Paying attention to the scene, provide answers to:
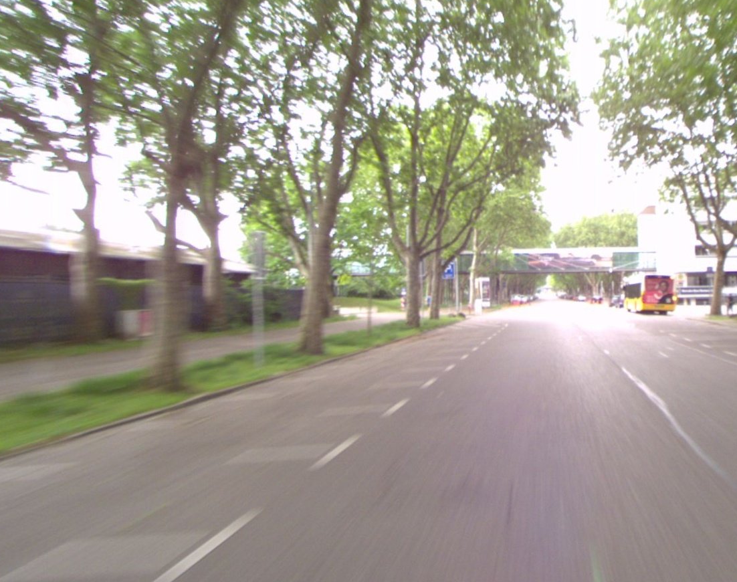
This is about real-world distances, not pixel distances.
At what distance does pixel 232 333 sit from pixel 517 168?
61.7 ft

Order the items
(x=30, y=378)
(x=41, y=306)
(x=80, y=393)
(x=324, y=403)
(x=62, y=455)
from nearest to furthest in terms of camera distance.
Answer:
(x=62, y=455) → (x=324, y=403) → (x=80, y=393) → (x=30, y=378) → (x=41, y=306)

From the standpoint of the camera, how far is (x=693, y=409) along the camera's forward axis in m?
7.84

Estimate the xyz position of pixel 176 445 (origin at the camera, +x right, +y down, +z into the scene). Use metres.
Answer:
(-2.29, 2.03, 8.99)

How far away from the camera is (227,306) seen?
1269 inches

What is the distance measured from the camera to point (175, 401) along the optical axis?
12936 millimetres

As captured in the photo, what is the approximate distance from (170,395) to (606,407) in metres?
8.31

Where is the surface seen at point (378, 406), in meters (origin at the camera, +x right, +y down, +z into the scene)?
(0.28, 1.86, 10.17)

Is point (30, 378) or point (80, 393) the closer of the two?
point (80, 393)

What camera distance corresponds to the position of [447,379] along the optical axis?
12495 mm

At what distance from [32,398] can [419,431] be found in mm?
8054

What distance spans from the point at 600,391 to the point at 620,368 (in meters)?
3.28

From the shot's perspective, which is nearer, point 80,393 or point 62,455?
point 62,455

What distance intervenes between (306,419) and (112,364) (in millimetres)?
10079

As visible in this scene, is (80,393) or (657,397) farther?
(80,393)

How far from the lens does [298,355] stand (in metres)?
19.7

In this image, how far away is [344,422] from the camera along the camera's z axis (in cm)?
908

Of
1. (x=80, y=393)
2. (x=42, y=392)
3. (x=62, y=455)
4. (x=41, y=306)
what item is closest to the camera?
(x=62, y=455)

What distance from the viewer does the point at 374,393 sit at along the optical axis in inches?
460

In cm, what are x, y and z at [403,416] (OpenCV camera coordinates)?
(60, 180, 892)

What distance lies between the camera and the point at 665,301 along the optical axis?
40.6 meters

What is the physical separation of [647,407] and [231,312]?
2608 cm

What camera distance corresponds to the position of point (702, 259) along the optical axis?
65.3 metres
